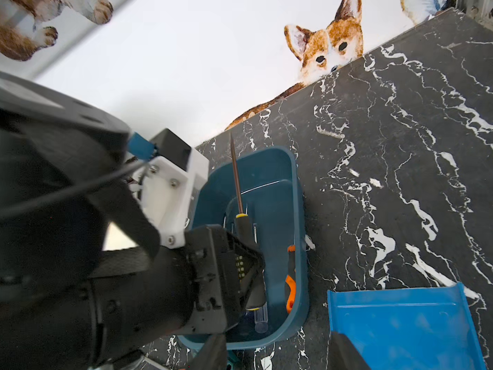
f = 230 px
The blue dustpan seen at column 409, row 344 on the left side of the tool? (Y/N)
N
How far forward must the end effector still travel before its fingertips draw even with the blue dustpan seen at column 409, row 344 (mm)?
85 millimetres
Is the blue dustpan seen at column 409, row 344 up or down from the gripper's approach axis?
down
